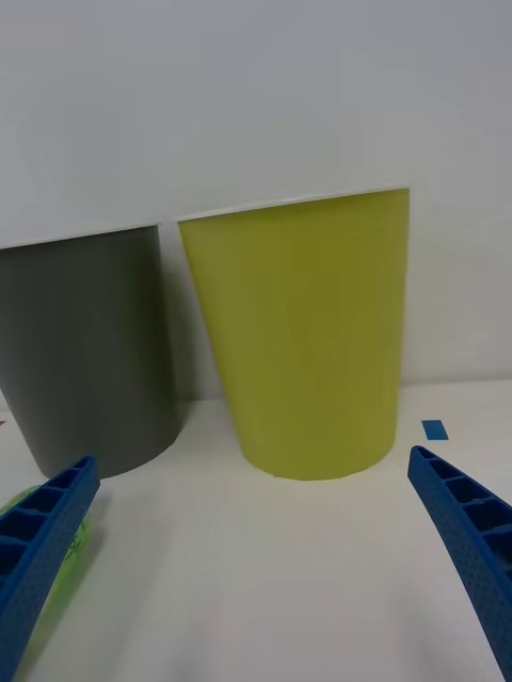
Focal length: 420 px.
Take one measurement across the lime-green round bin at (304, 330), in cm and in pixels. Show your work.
True size ≈ 16.0 cm
Edges: (214, 354), (401, 327)
Size in the image = sqrt((401 - 214)^2 + (354 - 327)^2) = 189 px
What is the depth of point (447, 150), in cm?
41.0
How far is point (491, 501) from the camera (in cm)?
11.7
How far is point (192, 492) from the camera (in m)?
0.367
